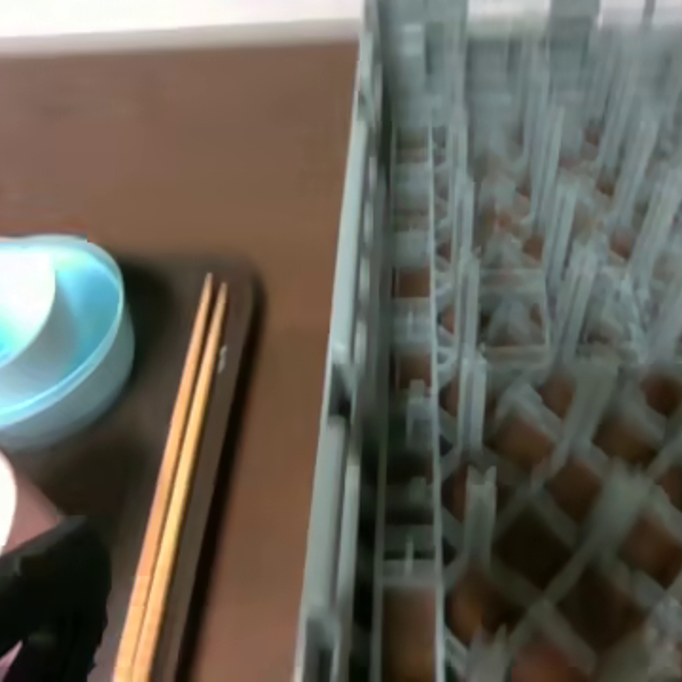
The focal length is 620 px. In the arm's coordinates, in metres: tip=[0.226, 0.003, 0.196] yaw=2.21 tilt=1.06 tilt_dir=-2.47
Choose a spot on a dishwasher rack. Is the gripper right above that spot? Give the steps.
Dishwasher rack: at (679, 311)
Going straight down, the gripper lands: below the picture
Gap right in the picture ≈ 0.117 m
Gap up in the picture ≈ 0.157 m
Picture right, in the arm's axes = (cos(yaw), sin(yaw)) = (cos(2.21), sin(2.21)) = (-0.597, 0.803)
Picture up, in the arm's axes = (-sin(yaw), cos(yaw)) = (-0.803, -0.597)
Move = gap right × picture right + gap up × picture up = 0.117 × (-0.597, 0.803) + 0.157 × (-0.803, -0.597) = (-0.196, 0.000) m
Target = tip + move = (0.226, 0.003) + (-0.196, 0.000) = (0.030, 0.003) m
Length of the move = √((-0.196)² + 0.000²) = 0.196 m
Lined up (within 0.02 m)? 0.196 ≥ 0.02, so no
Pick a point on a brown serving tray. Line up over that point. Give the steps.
Brown serving tray: at (93, 472)
Going straight down, the gripper lands: below the picture
Gap right in the picture ≈ -0.182 m
Gap up in the picture ≈ 0.103 m
Picture right, in the arm's axes = (cos(yaw), sin(yaw)) = (cos(2.21), sin(2.21)) = (-0.597, 0.803)
Picture up, in the arm's axes = (-sin(yaw), cos(yaw)) = (-0.803, -0.597)
Move = gap right × picture right + gap up × picture up = -0.182 × (-0.597, 0.803) + 0.103 × (-0.803, -0.597) = (0.026, -0.208) m
Target = tip + move = (0.226, 0.003) + (0.026, -0.208) = (0.252, -0.205) m
Length of the move = √(0.026² + (-0.208)²) = 0.210 m
Lined up to begin with (within 0.02 m)? 0.210 ≥ 0.02, so no
